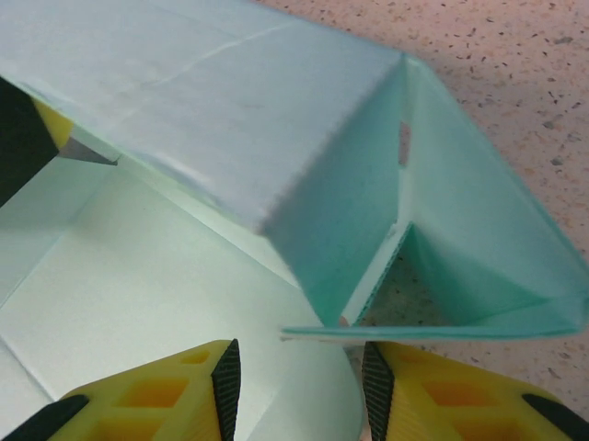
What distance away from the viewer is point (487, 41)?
16.9 centimetres

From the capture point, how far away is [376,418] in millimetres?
79

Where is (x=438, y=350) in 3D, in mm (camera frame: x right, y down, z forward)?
(54, 48, 135)

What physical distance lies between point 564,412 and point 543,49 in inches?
6.58

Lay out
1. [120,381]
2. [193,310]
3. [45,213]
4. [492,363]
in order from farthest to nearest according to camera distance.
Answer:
1. [45,213]
2. [193,310]
3. [492,363]
4. [120,381]

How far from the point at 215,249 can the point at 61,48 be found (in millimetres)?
101

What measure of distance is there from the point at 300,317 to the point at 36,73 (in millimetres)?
117

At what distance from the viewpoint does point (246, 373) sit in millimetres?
147

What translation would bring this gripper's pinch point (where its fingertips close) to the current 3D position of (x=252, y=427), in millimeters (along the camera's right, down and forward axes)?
(-18, 45, 47)

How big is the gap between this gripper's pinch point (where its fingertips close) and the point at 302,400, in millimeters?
58

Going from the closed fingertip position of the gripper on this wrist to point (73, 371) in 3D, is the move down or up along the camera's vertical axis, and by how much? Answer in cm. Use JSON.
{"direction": "down", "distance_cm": 3.3}

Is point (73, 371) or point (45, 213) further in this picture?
point (45, 213)

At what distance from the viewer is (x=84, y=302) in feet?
0.569

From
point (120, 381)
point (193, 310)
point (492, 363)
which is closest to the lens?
point (120, 381)

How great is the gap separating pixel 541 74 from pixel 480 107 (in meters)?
0.030

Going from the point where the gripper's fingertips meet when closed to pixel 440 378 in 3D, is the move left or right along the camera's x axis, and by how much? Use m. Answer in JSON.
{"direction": "right", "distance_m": 0.026}

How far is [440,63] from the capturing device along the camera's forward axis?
0.171m

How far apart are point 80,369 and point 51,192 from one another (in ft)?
0.318

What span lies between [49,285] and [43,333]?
0.077 ft

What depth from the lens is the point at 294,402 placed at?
0.459ft

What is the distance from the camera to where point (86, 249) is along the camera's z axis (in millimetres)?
183

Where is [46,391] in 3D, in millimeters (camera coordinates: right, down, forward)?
(-114, 77, 163)

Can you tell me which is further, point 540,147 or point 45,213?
point 45,213

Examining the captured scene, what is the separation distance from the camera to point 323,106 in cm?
6.3

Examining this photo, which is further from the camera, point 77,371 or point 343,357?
point 77,371

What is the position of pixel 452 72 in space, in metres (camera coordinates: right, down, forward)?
(0.074, -0.072, 0.168)

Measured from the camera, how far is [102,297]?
0.172m
